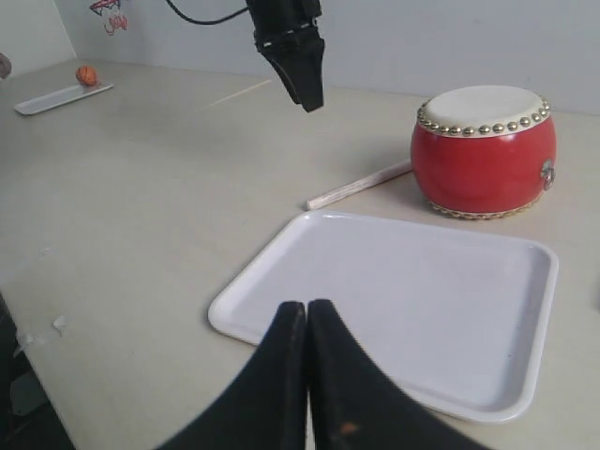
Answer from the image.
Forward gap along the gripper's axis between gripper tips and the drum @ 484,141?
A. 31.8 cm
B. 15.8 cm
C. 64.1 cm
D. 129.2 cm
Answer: A. 31.8 cm
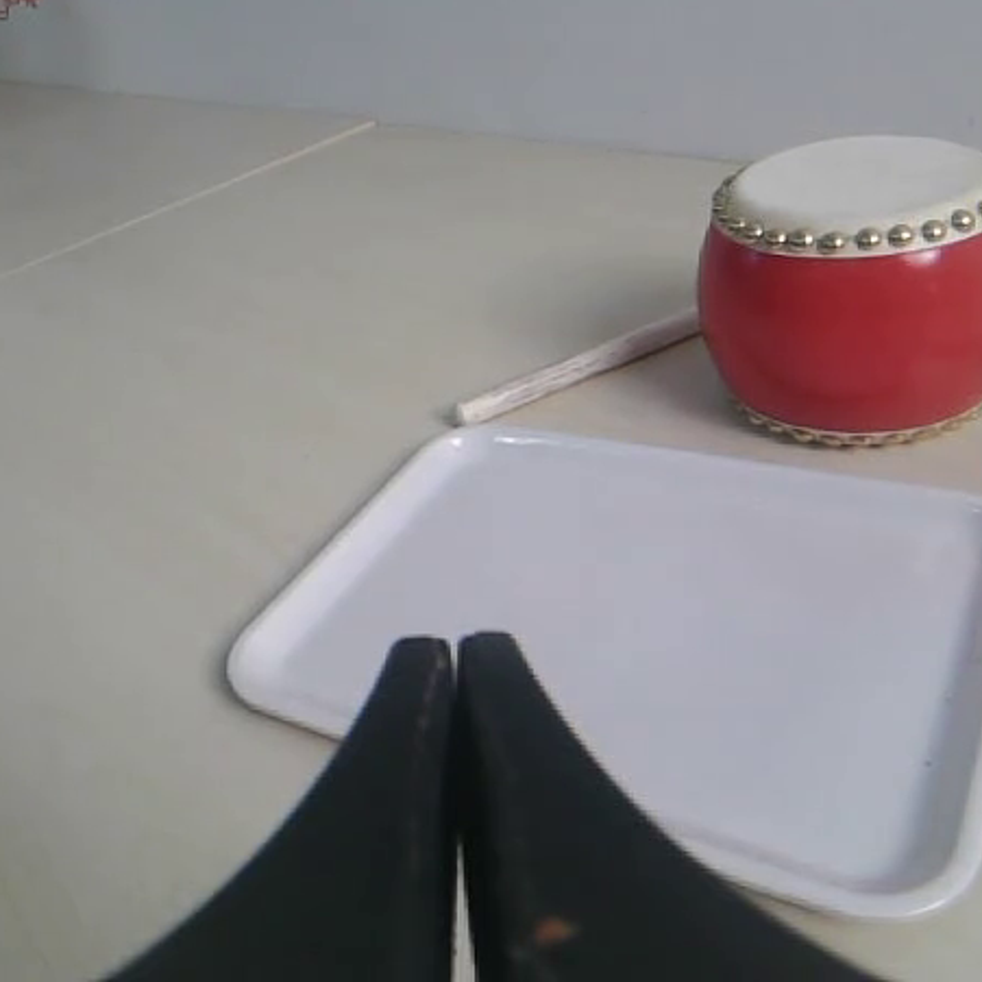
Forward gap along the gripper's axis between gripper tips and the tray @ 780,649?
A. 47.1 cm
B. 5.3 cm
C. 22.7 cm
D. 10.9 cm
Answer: C. 22.7 cm
